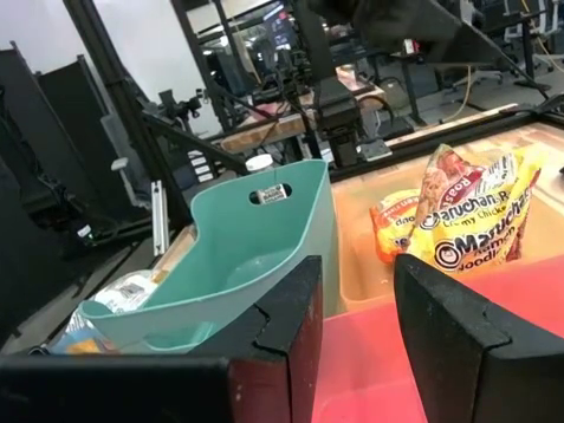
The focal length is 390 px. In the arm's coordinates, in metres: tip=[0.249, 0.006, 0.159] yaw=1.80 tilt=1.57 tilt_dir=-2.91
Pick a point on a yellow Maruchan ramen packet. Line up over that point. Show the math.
Yellow Maruchan ramen packet: pixel (471, 225)
Where the gripper would land: below the image
Offset right in the image ≈ 0.070 m
Offset up in the image ≈ 0.161 m
Image right, in the arm's axes = (cos(yaw), sin(yaw)) = (cos(1.80), sin(1.80)) = (-0.227, 0.974)
Image up, in the arm's axes = (-sin(yaw), cos(yaw)) = (-0.974, -0.227)
Move = offset right × image right + offset up × image up = 0.070 × (-0.227, 0.974) + 0.161 × (-0.974, -0.227) = (-0.173, 0.032) m
New position = tip + move = (0.249, 0.006) + (-0.173, 0.032) = (0.076, 0.038) m
Distance to move = √((-0.173)² + 0.032²) = 0.176 m
Already lined up (within 0.02 m)? 0.176 ≥ 0.02, so no
